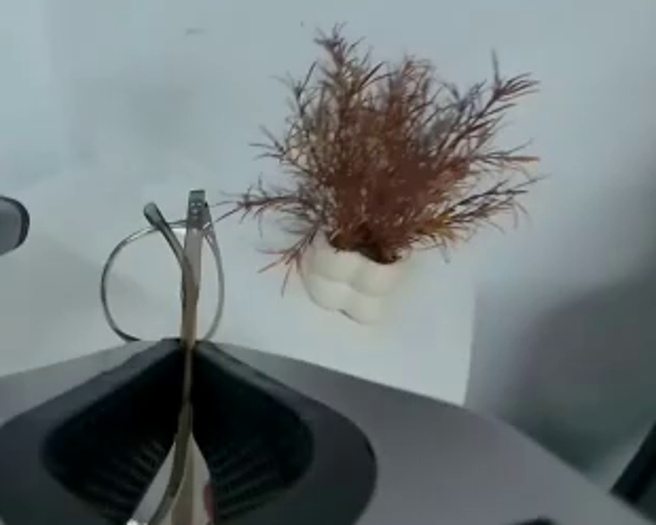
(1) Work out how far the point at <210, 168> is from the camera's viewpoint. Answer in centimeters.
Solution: 47.4
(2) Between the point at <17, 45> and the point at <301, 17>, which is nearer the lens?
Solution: point at <301, 17>
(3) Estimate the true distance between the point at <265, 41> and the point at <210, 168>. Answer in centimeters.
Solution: 22.2
